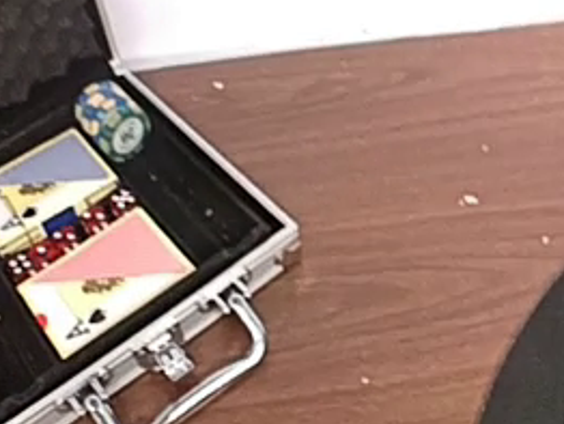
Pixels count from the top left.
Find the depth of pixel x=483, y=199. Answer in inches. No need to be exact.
18 in

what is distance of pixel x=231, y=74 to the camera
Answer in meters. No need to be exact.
0.56 m

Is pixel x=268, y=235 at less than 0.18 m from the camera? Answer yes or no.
No

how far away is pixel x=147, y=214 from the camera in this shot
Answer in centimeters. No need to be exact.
44 cm

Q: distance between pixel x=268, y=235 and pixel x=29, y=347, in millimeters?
150 mm

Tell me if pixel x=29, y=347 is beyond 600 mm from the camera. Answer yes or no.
No

